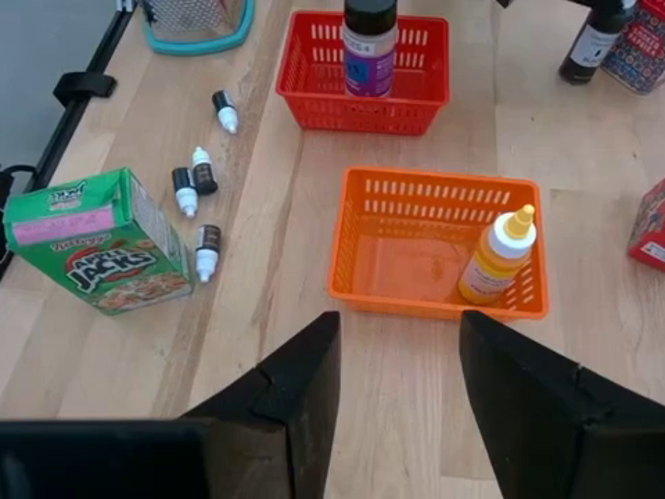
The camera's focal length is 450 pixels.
1. Say how far the green cereal box located at (97, 250) is from the point at (564, 185).
A: 38.7 cm
B: 135.4 cm
C: 253.1 cm
D: 72.4 cm
A: 38.7 cm
2. which of the dark spice can located at (370, 40) and the green cereal box located at (97, 250) does the camera see from farther away
A: the green cereal box
B: the dark spice can
B: the dark spice can
3. Compared with the point at (10, 225), is the point at (234, 416) closer to the camera?
A: No
B: Yes
B: Yes
4. Where along the depth axis is the point at (445, 280), counting from the camera?
A: 20.0 cm
B: 36.9 cm
C: 10.8 cm
B: 36.9 cm
5. Depth difference? the point at (45, 57) vs. the yellow squeeze bottle located at (499, 257).
A: 214.8 cm
B: 478.1 cm
C: 144.0 cm
D: 320.5 cm
C: 144.0 cm
6. What's the camera depth reading for the point at (564, 185)?
A: 81.6 cm
B: 40.6 cm
C: 10.1 cm
D: 20.3 cm
B: 40.6 cm
